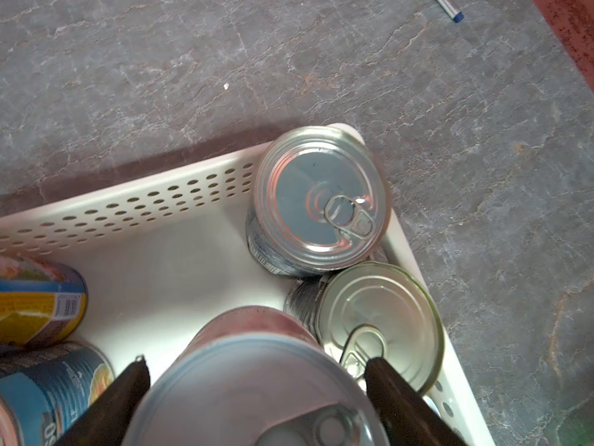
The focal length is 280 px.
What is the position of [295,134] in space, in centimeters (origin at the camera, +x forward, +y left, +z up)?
(17.8, 0.2, 5.3)

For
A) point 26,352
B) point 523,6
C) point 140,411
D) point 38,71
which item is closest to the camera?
point 140,411

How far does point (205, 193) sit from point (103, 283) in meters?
0.121

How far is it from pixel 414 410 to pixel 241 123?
27.7 cm

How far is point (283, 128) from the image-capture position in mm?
305

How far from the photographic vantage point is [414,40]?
1.226 feet

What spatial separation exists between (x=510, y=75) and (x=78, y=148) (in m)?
0.517

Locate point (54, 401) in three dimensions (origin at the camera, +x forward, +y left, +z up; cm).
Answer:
(14.0, 13.6, -9.4)

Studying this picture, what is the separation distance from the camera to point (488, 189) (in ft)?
1.129

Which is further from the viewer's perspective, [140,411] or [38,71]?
[38,71]

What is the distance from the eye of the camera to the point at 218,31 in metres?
0.315

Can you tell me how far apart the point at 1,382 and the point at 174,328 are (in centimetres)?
12.1

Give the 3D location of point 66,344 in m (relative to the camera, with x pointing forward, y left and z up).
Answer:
(0.194, 0.178, -0.089)

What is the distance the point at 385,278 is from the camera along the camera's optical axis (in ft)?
0.574

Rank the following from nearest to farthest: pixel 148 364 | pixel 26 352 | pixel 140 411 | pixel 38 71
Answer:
1. pixel 140 411
2. pixel 26 352
3. pixel 148 364
4. pixel 38 71

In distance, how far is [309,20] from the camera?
34.6cm

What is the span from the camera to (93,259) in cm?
23.0

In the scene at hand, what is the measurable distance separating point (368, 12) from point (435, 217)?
0.258 metres

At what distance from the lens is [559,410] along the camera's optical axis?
0.303 metres

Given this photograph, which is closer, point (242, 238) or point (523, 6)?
point (242, 238)

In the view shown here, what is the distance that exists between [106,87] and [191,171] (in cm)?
18.2

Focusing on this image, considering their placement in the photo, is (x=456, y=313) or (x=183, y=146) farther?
(x=456, y=313)

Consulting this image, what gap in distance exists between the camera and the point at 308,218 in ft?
0.565
